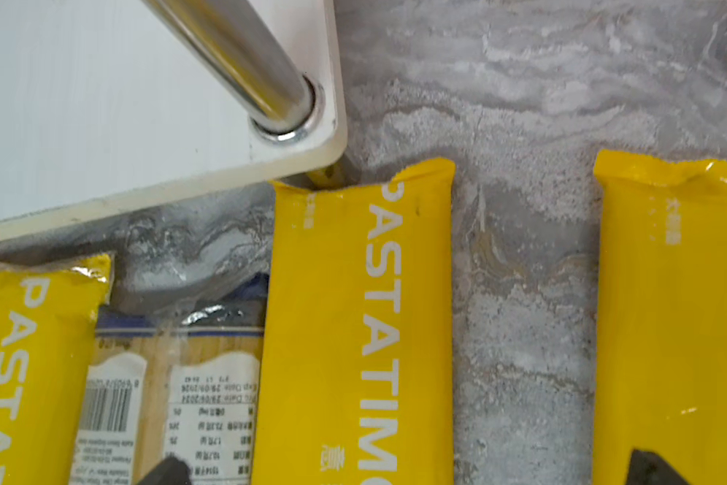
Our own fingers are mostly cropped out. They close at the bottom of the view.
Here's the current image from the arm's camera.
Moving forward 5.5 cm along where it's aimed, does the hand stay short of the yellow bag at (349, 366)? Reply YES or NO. YES
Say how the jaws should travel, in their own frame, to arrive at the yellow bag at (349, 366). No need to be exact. left by 2 cm, down by 6 cm, forward by 9 cm
